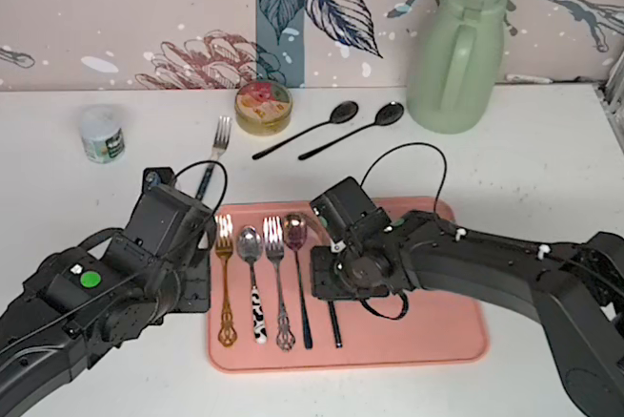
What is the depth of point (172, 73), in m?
1.248
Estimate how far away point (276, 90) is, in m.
1.207
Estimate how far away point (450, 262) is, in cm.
65.1
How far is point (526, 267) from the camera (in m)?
0.575
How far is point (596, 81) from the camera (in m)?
1.290
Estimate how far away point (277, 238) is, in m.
1.029
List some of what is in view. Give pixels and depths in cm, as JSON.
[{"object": "yellow round tin", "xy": [263, 108], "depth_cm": 117.0}, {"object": "black spoon near tin", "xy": [347, 110], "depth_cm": 120.3}, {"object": "green plastic jug", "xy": [453, 72], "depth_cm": 102.2}]
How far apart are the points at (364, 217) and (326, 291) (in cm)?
14.1
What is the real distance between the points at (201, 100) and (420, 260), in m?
0.650
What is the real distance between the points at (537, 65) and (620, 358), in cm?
83.8
